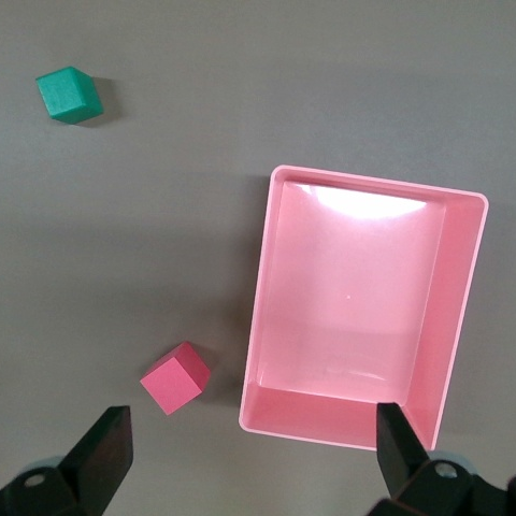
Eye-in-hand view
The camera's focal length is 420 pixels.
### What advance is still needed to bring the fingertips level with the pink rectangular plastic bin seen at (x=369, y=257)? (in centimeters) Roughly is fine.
40 centimeters.

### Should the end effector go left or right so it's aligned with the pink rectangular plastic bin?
Right.

